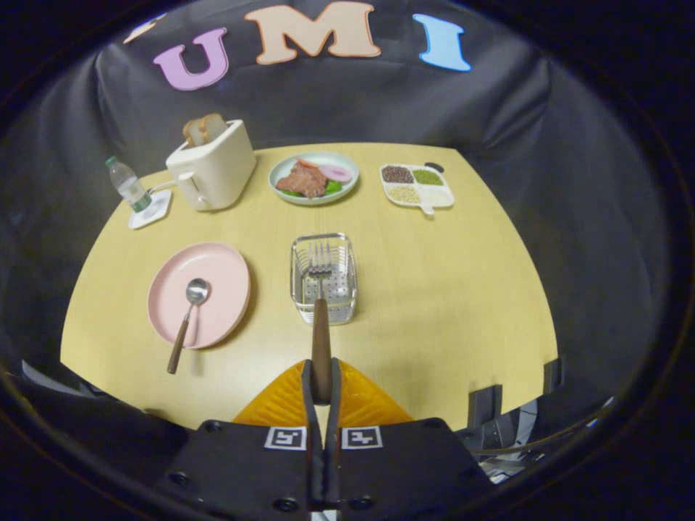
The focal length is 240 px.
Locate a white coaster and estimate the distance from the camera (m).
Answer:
(150, 210), 0.461 m

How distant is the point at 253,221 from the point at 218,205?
0.098 meters

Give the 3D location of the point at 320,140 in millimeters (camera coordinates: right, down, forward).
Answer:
(-80, -464, 695)

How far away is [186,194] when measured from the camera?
15.88 inches

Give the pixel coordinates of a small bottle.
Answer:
(130, 184)

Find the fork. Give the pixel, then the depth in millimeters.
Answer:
[320, 319], 182 millimeters

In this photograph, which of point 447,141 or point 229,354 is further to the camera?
point 447,141

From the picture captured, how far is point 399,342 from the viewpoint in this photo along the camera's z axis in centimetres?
31.0

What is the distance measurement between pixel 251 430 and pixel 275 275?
1.092 feet

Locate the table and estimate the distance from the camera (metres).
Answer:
[435, 304], 0.346 metres

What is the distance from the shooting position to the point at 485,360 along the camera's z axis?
0.944ft

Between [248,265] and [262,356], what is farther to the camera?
[248,265]

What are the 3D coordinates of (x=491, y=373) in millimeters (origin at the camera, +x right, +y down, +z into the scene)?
(227, 193, 274)

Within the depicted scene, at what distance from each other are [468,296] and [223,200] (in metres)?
0.517

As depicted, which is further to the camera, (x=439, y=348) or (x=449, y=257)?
(x=449, y=257)

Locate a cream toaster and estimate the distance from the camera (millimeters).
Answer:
(212, 173), 374 millimeters

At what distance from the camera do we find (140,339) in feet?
0.922

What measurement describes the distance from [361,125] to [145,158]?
87.5cm

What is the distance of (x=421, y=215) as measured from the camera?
459 millimetres

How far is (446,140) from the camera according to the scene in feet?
2.149

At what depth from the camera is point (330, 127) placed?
652 mm

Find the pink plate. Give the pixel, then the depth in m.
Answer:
[221,297], 0.341 m

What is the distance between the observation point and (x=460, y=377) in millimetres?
275
